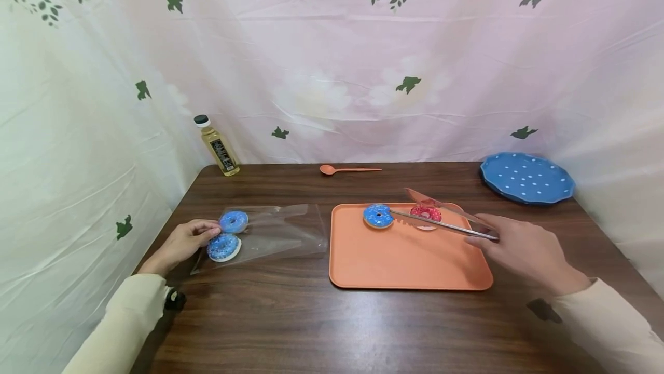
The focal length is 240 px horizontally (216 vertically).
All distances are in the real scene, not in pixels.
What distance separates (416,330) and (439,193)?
0.351 meters

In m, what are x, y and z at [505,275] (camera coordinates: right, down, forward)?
(0.325, 0.180, 0.439)

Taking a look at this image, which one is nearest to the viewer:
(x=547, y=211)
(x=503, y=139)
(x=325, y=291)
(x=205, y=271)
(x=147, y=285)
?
(x=147, y=285)

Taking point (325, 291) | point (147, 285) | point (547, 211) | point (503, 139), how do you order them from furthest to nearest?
point (503, 139) → point (547, 211) → point (325, 291) → point (147, 285)

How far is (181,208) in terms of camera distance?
0.636m

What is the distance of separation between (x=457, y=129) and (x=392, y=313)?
0.510m

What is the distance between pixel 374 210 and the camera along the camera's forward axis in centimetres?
54.3

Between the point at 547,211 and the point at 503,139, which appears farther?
the point at 503,139

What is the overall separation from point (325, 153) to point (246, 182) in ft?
0.811

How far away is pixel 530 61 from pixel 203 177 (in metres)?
0.859

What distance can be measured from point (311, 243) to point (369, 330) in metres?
0.209

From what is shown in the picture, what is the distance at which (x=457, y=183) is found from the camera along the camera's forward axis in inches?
24.91

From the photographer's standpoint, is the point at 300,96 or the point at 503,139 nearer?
the point at 300,96

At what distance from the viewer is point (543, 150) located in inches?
24.73

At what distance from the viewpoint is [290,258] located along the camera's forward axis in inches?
20.12

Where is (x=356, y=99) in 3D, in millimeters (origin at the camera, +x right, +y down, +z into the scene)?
(65, -226, 555)

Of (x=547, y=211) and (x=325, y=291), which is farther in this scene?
(x=547, y=211)

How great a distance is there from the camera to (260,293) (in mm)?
463

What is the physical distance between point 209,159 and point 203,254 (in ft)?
1.273

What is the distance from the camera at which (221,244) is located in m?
0.514

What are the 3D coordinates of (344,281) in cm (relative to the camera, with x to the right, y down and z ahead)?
(3.1, 20.3, 46.3)

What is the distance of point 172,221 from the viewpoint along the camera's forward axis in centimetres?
60.5

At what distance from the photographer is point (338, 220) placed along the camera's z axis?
1.838 ft
